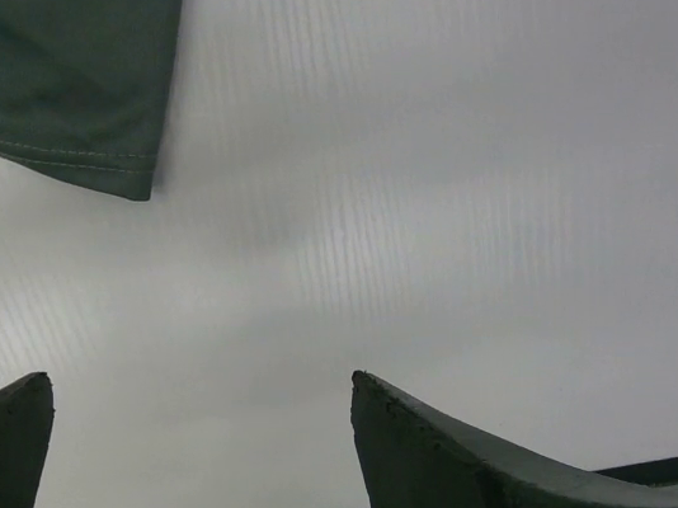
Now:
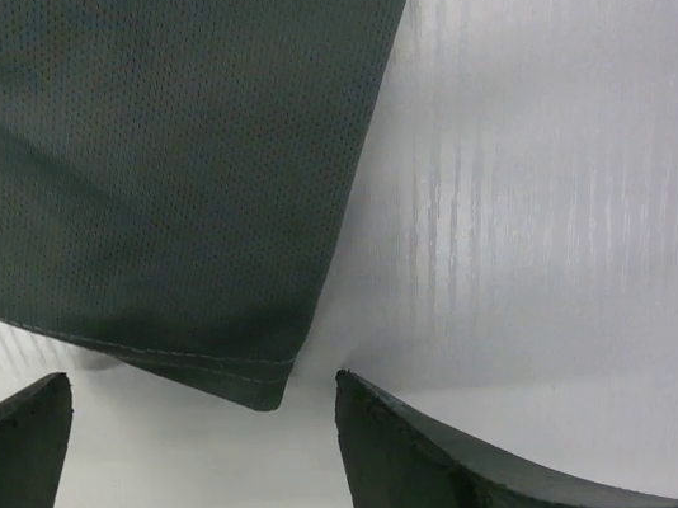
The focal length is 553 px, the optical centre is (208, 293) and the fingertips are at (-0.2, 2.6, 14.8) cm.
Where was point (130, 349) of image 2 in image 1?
[37, 150]
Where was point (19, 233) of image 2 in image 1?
out of view
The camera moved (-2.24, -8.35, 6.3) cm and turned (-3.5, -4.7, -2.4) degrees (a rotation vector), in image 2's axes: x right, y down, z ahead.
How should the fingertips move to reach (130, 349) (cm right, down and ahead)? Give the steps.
Same point in image 1: (37, 150)
Lens distortion: small
With the camera's turn undone = (37, 150) rotated by (3.5, 4.7, 2.4) degrees = (90, 111)
Shift in y = 111 - 349 = -238 px
Pixels from centre = 111 - 293 = -182 px
Depth = (focal length × move down - pixels from centre × move ahead) / shift = (553 × (-8.35) - (-182) × 6.3) / (-238) = (-4617.55 - (-1146.6)) / (-238) = -3470.95 / (-238) = 14.6 cm
Right of the camera = (x - centre x) × depth / focal length = (130 - 208) × 14.6 / 553 = -2.1 cm
Down from the camera = (y - centre y) × depth / focal length = (349 - 293) × 14.6 / 553 = 1.5 cm
Offset = (right, down, depth) - fingertips = (-2.1, 1.5, 14.6) - (-0.2, 2.6, 14.8) = (-1.9, -1.1, -0.2) cm
Between the fingers? maybe
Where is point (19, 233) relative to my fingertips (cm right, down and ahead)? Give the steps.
Same point in image 1: out of view, so can't triangulate
Depth ≈ 13.6 cm
Right of the camera = (x - centre x) × depth / focal length = (19 - 208) × 13.6 / 553 = -4.6 cm
Down from the camera = (y - centre y) × depth / focal length = (233 - 293) × 13.6 / 553 = -1.5 cm
Offset = (right, down, depth) - fingertips = (-4.6, -1.5, 13.6) - (-0.2, 2.6, 14.8) = (-4.4, -4.1, -1.2) cm
Between the fingers? no
